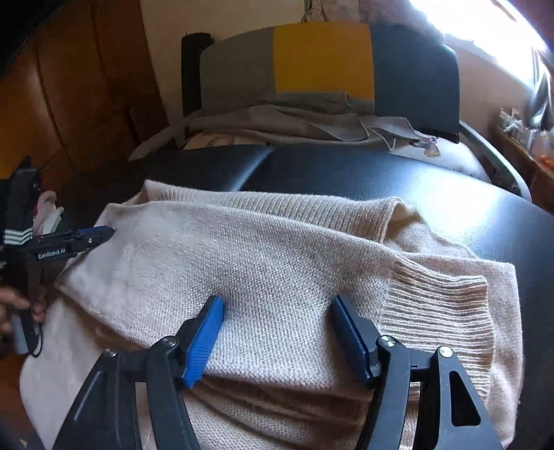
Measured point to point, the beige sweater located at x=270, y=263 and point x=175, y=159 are 33.0 cm apart.
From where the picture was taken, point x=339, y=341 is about 9.4 cm away.
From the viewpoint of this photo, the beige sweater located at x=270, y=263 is 12.8 cm away.
